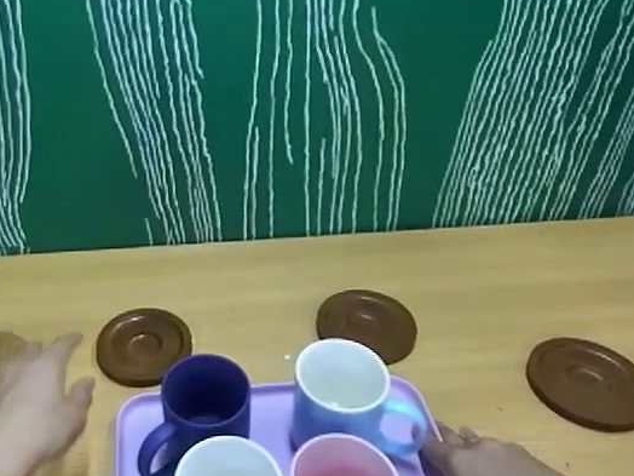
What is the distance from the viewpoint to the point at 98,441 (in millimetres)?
607

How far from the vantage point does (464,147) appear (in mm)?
875

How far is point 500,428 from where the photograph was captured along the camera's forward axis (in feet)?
2.239

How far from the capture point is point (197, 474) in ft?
1.565

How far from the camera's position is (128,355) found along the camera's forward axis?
2.257 feet

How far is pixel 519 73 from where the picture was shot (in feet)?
2.695

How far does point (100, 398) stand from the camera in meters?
0.641

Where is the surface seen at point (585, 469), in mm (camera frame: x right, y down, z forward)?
(232, 206, 658)

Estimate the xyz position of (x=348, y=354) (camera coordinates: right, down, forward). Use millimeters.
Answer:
(25, 103, 597)

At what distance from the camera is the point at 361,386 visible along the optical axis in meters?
0.583

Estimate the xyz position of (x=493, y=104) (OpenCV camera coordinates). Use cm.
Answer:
(20.5, -16.1, 83.9)

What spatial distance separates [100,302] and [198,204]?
7.18 inches

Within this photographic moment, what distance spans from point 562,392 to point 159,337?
41.2cm

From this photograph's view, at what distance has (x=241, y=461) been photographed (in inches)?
19.28
